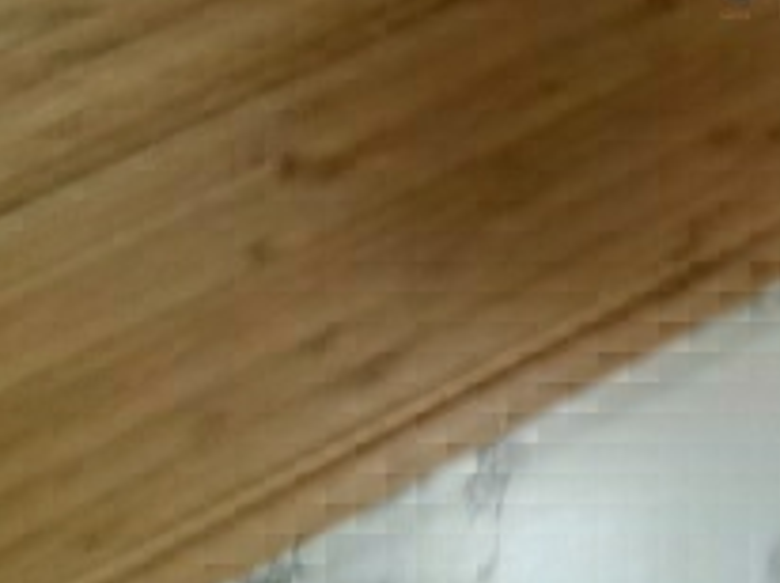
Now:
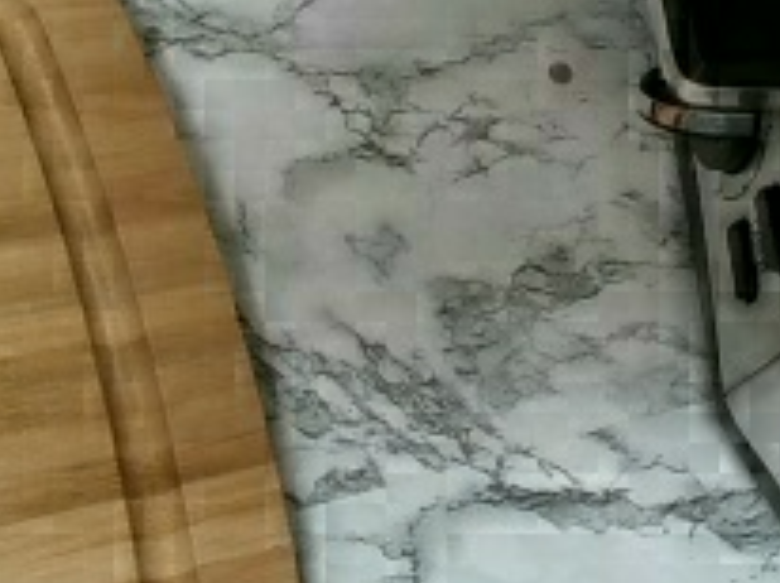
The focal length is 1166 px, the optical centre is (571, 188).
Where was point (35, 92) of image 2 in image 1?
out of view
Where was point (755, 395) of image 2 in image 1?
out of view
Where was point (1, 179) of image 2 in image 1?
out of view
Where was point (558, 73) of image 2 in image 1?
out of view
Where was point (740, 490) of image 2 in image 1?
out of view
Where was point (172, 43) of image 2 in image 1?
out of view
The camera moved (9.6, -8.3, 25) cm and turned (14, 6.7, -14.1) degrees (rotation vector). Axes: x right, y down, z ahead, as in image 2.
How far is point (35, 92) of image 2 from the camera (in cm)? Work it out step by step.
In image 1: out of view, so can't triangulate
Depth by eye ~ 23.1 cm
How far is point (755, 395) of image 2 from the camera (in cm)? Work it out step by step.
In image 1: out of view, so can't triangulate
Depth by eye ~ 21.7 cm
